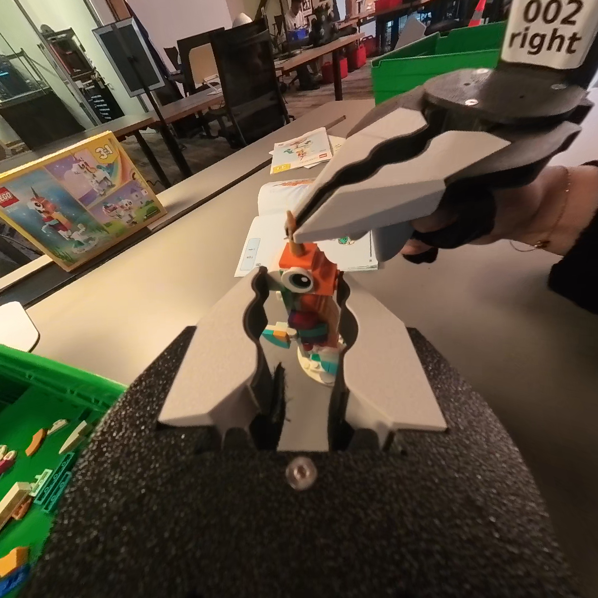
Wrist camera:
distance from camera to pixel 78,83 (m): 4.177
viewer distance to pixel 206,19 (m): 4.946
depth separation pixel 535,563 to pixel 591,492 (m): 0.089
Distance (pixel 75,253, pixel 591,492) (m): 0.615
3D dist pixel 78,83 to pixel 206,19 (m): 2.773
line length pixel 535,563 to pixel 132,26 (m): 2.337
far object pixel 132,26 vs pixel 75,253: pixel 132,26
